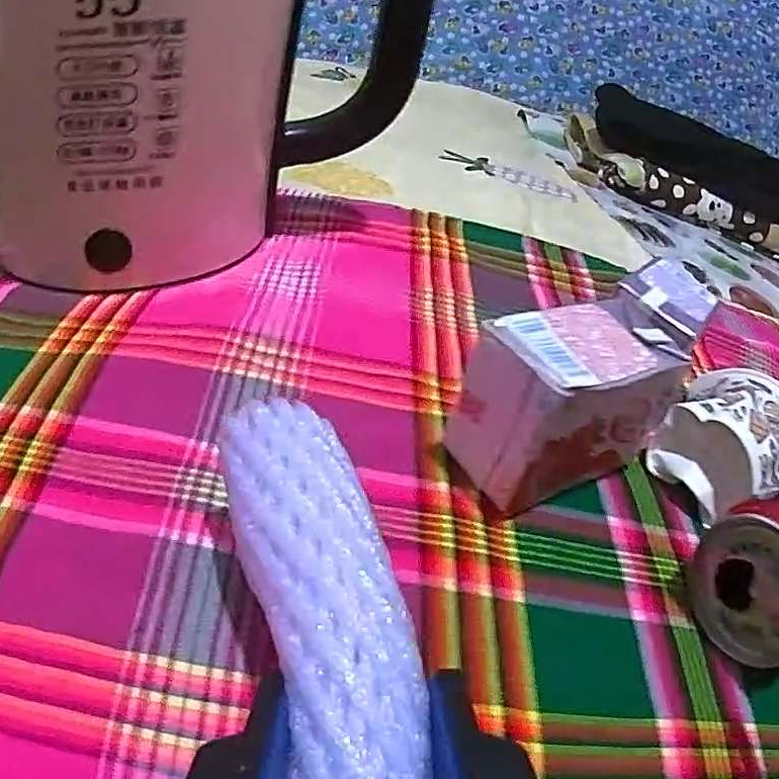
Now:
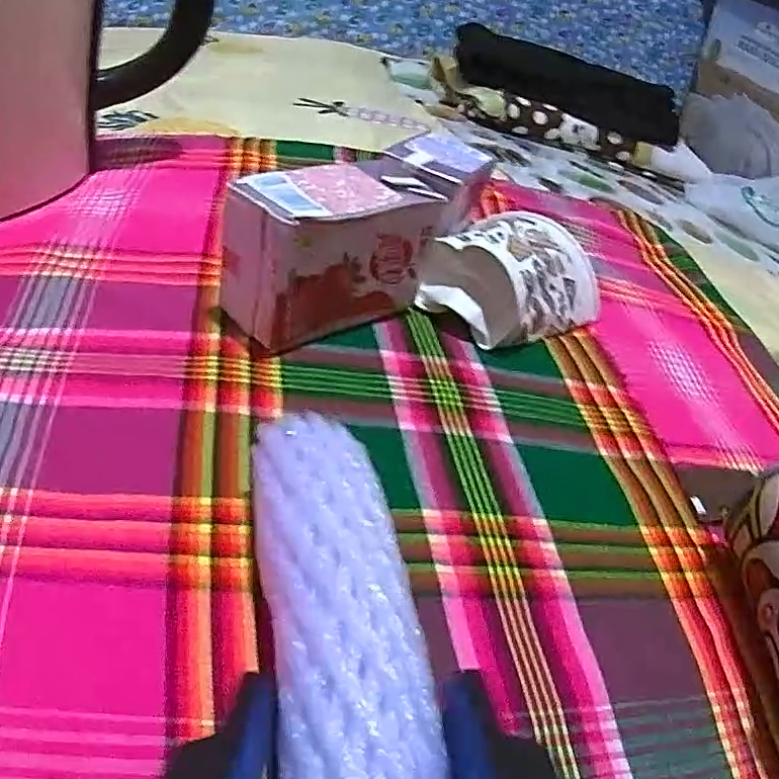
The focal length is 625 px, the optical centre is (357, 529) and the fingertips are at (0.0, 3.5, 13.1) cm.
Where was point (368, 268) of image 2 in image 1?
[609, 428]
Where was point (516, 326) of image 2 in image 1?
[736, 500]
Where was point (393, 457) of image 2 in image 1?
[629, 656]
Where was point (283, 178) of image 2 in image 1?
[541, 323]
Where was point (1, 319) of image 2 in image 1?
[192, 428]
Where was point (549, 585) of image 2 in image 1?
out of view
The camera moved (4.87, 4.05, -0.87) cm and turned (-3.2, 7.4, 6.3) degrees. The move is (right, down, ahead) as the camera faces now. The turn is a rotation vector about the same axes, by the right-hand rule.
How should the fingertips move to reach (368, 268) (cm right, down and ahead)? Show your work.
Same point in image 1: (609, 428)
Lens distortion: too large to triangulate
Estimated depth: about 20.4 cm
Right of the camera: about 0.4 cm
Down from the camera: about -9.1 cm
From the fingertips = (right, down, depth) - fingertips = (0.4, -9.1, 20.4) - (0.0, 3.5, 13.1) = (0.4, -12.6, 7.3) cm
Between the fingers? no
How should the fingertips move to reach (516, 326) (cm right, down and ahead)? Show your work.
Same point in image 1: (736, 500)
Lens distortion: too large to triangulate
Estimated depth: about 22.4 cm
Right of the camera: about 6.0 cm
Down from the camera: about -7.7 cm
From the fingertips = (right, down, depth) - fingertips = (6.0, -7.7, 22.4) - (0.0, 3.5, 13.1) = (6.0, -11.2, 9.3) cm
Between the fingers? no
